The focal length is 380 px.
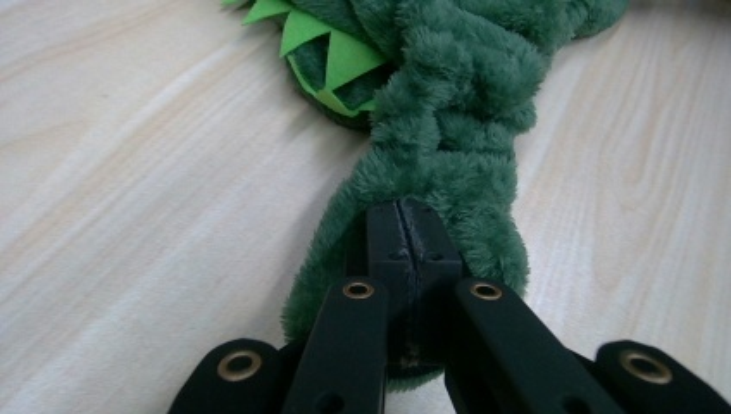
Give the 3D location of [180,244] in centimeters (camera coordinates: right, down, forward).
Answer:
(-5.3, 1.0, 10.6)

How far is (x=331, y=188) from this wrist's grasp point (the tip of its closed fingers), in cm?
2.6

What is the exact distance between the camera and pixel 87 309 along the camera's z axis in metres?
0.09

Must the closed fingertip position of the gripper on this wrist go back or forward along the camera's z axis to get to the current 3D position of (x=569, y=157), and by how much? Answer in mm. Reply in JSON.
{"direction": "forward", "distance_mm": 35}

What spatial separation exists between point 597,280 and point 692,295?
0.124 feet

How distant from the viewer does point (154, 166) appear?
11.4 centimetres

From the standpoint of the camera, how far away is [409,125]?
0.10 m

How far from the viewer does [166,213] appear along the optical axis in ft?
0.36

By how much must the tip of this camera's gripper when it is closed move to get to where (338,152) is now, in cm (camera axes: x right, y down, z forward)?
(-1.9, -2.6, 1.6)

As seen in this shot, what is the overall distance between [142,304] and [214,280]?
1.8 centimetres

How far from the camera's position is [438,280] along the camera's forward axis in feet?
0.24

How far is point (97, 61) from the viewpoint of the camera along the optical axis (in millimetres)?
127

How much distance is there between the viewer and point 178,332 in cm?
9.6

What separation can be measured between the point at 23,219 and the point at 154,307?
44 millimetres

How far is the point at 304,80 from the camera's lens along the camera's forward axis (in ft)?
0.42

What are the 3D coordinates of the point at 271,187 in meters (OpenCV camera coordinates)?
(-0.030, -0.006, 0.119)

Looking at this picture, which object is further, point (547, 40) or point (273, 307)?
point (547, 40)

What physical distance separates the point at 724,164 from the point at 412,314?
0.18 m

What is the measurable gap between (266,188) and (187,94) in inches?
1.79

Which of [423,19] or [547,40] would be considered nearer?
[423,19]

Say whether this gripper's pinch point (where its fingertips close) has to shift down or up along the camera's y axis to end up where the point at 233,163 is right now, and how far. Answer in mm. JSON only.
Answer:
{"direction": "up", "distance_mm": 22}

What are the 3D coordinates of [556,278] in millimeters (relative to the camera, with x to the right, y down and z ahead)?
(63, 24, 124)

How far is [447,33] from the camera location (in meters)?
0.10

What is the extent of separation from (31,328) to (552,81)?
0.20 m

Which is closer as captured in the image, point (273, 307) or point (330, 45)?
point (273, 307)
